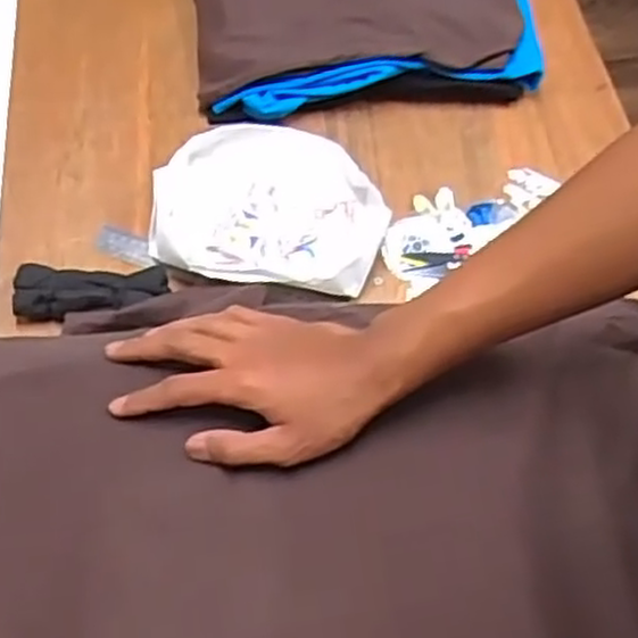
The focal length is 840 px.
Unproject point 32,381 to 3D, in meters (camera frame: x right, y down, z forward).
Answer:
(-0.193, 0.041, 0.560)

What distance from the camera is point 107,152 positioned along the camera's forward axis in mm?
784

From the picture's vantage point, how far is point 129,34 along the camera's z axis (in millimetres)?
846

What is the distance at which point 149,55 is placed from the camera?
827 mm

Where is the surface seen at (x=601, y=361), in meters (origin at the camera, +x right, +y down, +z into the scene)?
(0.216, 0.030, 0.669)

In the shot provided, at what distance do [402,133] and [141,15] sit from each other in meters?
0.31

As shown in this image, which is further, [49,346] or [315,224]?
[315,224]

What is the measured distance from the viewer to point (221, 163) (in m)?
0.76

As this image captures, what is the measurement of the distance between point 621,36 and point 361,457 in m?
1.78

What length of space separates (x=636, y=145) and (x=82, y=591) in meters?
0.41

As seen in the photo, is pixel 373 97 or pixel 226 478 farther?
pixel 373 97

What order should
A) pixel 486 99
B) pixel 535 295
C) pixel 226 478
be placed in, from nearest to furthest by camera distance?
pixel 535 295
pixel 226 478
pixel 486 99

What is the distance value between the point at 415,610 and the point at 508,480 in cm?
10.0

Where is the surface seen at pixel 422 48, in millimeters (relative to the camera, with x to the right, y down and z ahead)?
(100, -261, 786)

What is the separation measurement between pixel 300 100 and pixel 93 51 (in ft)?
0.76

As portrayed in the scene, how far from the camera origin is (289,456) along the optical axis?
534mm

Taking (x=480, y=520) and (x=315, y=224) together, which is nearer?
(x=480, y=520)

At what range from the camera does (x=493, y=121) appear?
833 millimetres

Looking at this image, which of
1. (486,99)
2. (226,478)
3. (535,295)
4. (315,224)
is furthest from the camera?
(486,99)

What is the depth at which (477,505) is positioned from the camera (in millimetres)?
563

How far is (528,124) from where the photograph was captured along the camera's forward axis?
83.2 centimetres

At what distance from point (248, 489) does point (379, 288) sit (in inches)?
9.71

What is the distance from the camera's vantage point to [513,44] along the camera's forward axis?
32.22 inches
